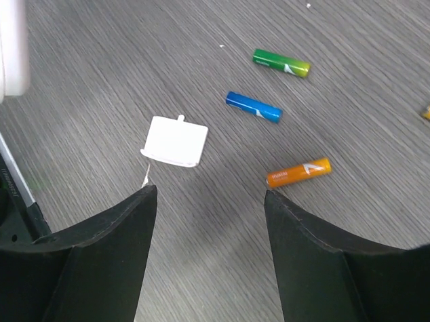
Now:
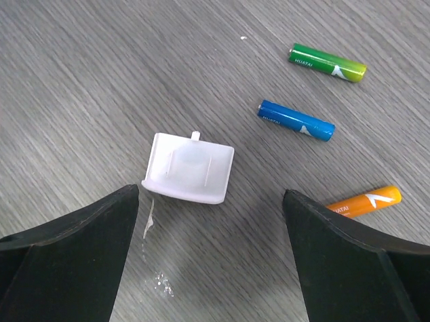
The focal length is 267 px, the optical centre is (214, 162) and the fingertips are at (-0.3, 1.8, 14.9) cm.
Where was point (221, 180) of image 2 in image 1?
[197, 150]
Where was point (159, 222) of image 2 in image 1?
[152, 181]
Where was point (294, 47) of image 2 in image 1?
[255, 51]
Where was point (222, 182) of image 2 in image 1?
[197, 152]
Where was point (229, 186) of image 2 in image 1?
[202, 155]
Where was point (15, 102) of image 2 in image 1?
[66, 95]
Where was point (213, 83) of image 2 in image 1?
[197, 80]
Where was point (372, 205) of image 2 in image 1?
[306, 171]
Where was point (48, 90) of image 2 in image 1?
[86, 86]
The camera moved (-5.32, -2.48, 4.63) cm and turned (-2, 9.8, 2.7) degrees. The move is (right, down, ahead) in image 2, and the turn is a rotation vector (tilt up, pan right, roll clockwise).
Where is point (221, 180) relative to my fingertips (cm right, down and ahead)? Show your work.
In image 1: (197, 150)
Lens distortion: small
With the camera's turn undone = (197, 150) rotated by (2, -9.8, -2.7) degrees = (149, 142)
Parallax in x = 149 - 221 = -72 px
Pixels from centre = 149 - 214 = -65 px
Depth = (focal length · move right - pixels from centre · move ahead) / parallax = (267 · (-5.32) - (-65) · 4.63) / (-72) = (-1420.44 - (-300.95)) / (-72) = -1119.49 / (-72) = 15.5 cm
Right of the camera = (x - centre x) · depth / focal length = (221 - 214) · 15.5 / 267 = 0.4 cm
Down from the camera = (y - centre y) · depth / focal length = (180 - 162) · 15.5 / 267 = 1.0 cm
Offset = (right, down, depth) - fingertips = (0.4, 1.0, 15.5) - (-0.3, 1.8, 14.9) = (0.7, -0.8, 0.6) cm
Would closing now pinch that exact spot? maybe
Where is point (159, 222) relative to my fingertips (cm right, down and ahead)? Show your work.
In image 1: (152, 181)
Lens distortion: small
With the camera's turn undone = (152, 181) rotated by (2, -9.8, -2.7) degrees = (102, 177)
Parallax in x = 102 - 159 = -57 px
Pixels from centre = 102 - 214 = -112 px
Depth = (focal length · move right - pixels from centre · move ahead) / parallax = (267 · (-5.32) - (-112) · 4.63) / (-57) = (-1420.44 - (-518.56)) / (-57) = -901.88 / (-57) = 15.8 cm
Right of the camera = (x - centre x) · depth / focal length = (159 - 214) · 15.8 / 267 = -3.3 cm
Down from the camera = (y - centre y) · depth / focal length = (222 - 162) · 15.8 / 267 = 3.6 cm
Offset = (right, down, depth) - fingertips = (-3.3, 3.6, 15.8) - (-0.3, 1.8, 14.9) = (-3.0, 1.8, 0.9) cm
Would closing now pinch that exact spot? no
